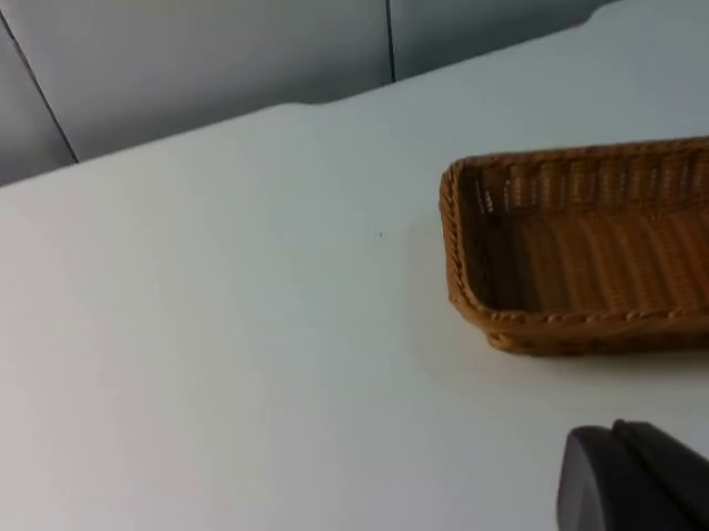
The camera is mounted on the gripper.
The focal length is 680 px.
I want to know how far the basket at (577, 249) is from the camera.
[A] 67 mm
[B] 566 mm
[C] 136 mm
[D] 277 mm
[B]
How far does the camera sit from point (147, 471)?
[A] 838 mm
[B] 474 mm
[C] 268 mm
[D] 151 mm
[B]
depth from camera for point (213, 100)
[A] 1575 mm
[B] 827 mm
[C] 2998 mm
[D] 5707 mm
[B]
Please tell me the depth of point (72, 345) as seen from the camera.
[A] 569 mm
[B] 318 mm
[A]
